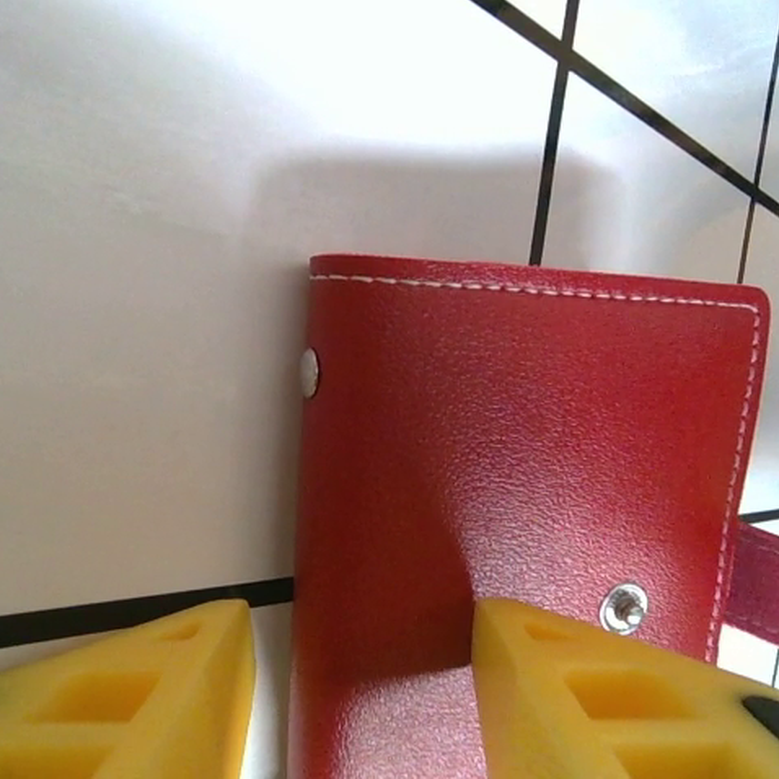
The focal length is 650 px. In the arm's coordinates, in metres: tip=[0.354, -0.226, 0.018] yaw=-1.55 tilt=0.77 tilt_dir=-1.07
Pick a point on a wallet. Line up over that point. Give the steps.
Wallet: at (523, 432)
Going straight down, the gripper lands at: (361, 626)
Offset right in the image ≈ 0.018 m
Offset up in the image ≈ 0.029 m
Image right, in the arm's axes = (cos(yaw), sin(yaw)) = (cos(-1.55), sin(-1.55)) = (0.021, -1.000)
Image up, in the arm's axes = (-sin(yaw), cos(yaw)) = (1.000, 0.021)
Move = offset right × image right + offset up × image up = 0.018 × (0.021, -1.000) + 0.029 × (1.000, 0.021) = (0.029, -0.017) m
Target = tip + move = (0.354, -0.226) + (0.029, -0.017) = (0.383, -0.243) m
Length of the move = √(0.029² + (-0.017)²) = 0.034 m
Lined up to begin with (within 0.02 m)? 0.034 ≥ 0.02, so no
